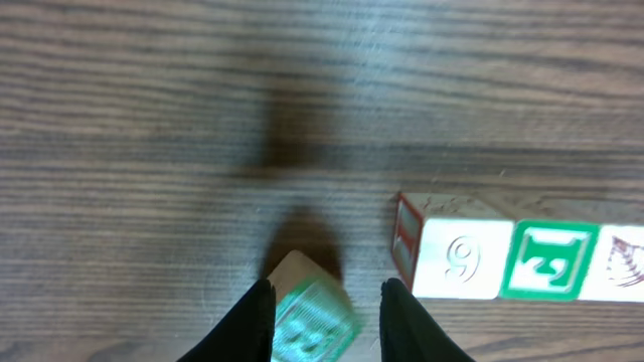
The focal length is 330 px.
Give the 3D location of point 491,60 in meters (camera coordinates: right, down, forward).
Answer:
(0.062, -0.045, 0.120)

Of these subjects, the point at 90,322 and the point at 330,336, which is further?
the point at 90,322

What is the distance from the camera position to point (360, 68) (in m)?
0.119

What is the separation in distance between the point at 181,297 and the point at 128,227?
0.037 metres

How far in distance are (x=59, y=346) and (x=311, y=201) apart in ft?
0.424

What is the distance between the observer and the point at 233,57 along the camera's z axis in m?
0.115

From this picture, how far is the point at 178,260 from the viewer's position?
0.135 m

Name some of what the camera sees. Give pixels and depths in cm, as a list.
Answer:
- green letter (548,262): 10.9 cm
- feather (623,258): 11.0 cm

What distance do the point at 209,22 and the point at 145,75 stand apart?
3.0 cm

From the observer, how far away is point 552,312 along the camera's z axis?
0.499 feet

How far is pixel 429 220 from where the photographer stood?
10.4 cm

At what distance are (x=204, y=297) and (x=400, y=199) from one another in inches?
3.66

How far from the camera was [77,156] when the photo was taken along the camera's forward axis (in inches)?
4.79

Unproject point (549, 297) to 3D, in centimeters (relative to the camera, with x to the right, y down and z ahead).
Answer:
(7.9, 4.0, 11.3)

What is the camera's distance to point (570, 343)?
157 mm

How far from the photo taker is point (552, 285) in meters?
0.112

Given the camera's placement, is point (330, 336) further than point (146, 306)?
No
